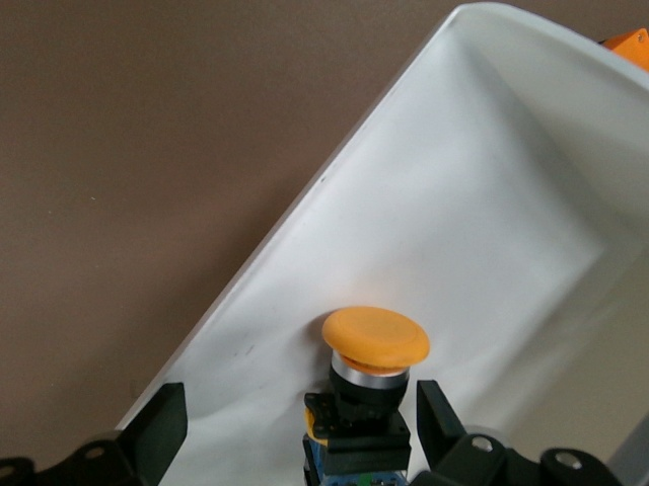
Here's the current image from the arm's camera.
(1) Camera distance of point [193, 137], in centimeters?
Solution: Depth: 33.3 centimeters.
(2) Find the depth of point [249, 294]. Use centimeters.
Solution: Roughly 15.3 centimeters.
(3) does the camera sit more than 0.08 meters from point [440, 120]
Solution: yes
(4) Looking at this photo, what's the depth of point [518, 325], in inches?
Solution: It's about 7.2 inches away.
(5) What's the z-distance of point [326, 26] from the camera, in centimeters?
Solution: Estimated at 33.6 centimeters.
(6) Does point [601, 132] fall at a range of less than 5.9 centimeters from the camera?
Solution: no
